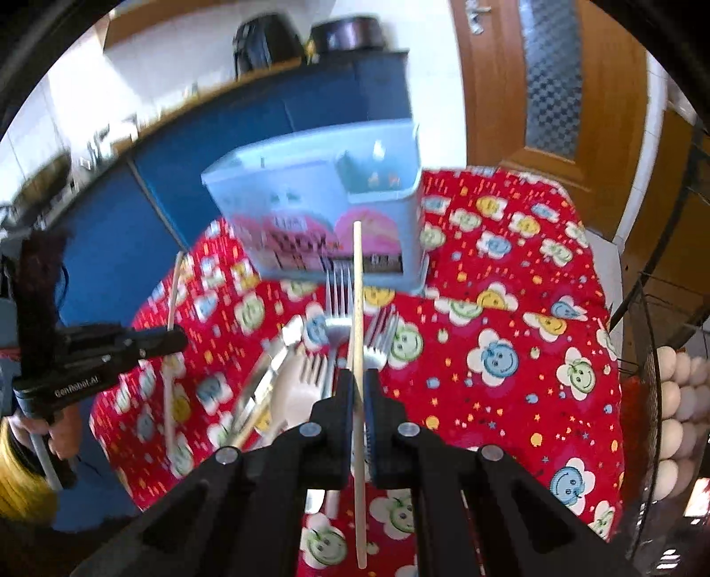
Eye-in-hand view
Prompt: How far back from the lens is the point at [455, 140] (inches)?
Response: 44.3 inches

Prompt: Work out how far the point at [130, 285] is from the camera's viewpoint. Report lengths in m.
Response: 0.506 meters

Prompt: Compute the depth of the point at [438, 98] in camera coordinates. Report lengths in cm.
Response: 98.3 centimeters

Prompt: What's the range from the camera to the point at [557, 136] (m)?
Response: 0.754 meters

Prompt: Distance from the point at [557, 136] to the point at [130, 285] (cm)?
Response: 160.9 centimeters

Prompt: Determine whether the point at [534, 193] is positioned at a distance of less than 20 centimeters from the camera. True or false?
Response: false

